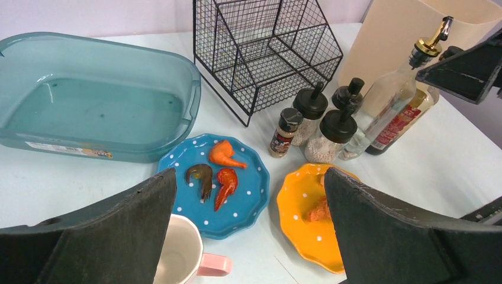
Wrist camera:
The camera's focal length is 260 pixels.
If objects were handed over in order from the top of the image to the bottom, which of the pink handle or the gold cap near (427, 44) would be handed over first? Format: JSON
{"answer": "the gold cap"}

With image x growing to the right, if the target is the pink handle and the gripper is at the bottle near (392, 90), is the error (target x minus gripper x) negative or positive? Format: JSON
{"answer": "negative"}

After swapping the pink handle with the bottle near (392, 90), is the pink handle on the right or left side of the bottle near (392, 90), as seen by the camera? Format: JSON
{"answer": "right"}

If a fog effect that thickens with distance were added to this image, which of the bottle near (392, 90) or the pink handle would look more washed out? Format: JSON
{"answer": "the bottle"}

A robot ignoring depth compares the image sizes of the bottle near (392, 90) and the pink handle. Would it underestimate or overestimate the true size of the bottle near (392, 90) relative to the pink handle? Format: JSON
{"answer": "underestimate"}

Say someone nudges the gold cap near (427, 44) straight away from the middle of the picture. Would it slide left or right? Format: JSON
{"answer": "right"}

